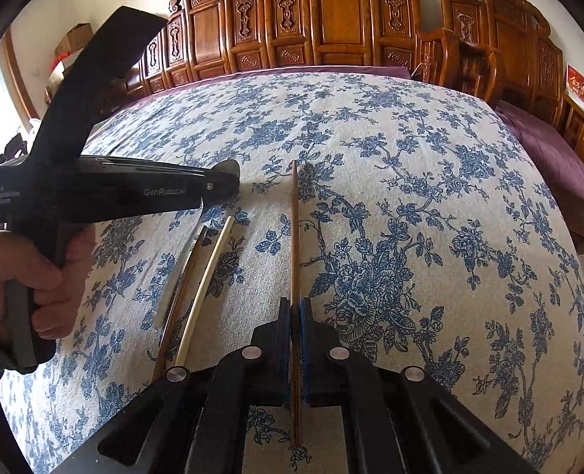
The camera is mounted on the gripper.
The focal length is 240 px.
**Question:** Does point <244, 307> appear closer to the camera than point <185, 230> in this picture? Write 1 for yes and 0 for no.
**Answer:** 1

**Question:** Along the viewing direction, how far away is point <137, 151> in centimeters?
**Answer:** 30.9 centimetres.

**Question:** Would you say point <225, 343> lies more than 26 centimetres from where the camera is? Write 1 for yes and 0 for no.
**Answer:** 0

**Question:** Estimate depth: point <351, 63>. [centimeters]
**Answer:** 83.5 centimetres.

**Question:** Straight-line distance, point <339, 53> to point <351, 63> in centimeters?
**Answer:** 7.2 centimetres.

**Question:** What distance is point <339, 53> from the camera at in centimeters?
**Answer:** 81.9 centimetres.

**Question:** What's the distance from my viewpoint to point <191, 70> in centimeters?
**Answer:** 105.2 centimetres.

